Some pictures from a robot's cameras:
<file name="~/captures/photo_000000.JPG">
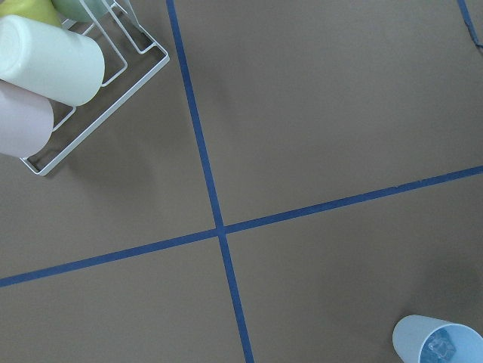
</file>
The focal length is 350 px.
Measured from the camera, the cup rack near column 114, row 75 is forty-six centimetres away.
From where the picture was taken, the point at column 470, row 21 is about forty-nine centimetres away.
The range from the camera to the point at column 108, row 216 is forty-four centimetres.
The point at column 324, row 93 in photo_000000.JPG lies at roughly forty-seven centimetres from the camera.
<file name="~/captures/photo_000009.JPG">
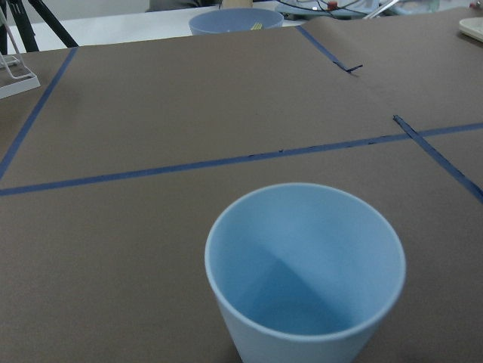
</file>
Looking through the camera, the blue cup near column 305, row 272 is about nineteen centimetres away.
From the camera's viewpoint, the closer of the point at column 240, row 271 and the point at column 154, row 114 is the point at column 240, row 271.
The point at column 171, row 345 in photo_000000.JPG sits forty-two centimetres from the camera.
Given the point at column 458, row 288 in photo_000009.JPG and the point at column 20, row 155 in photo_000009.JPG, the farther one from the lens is the point at column 20, row 155 in photo_000009.JPG.
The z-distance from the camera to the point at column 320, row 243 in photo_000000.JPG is forty-four centimetres.
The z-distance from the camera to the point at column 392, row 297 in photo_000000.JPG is forty-four centimetres.
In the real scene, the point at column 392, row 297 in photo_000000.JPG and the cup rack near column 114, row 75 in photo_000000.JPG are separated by forty-five centimetres, point to point.
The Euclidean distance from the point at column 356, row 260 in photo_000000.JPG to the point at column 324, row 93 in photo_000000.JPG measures twenty-two centimetres.
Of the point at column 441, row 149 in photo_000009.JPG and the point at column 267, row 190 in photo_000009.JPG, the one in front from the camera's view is the point at column 267, row 190 in photo_000009.JPG.
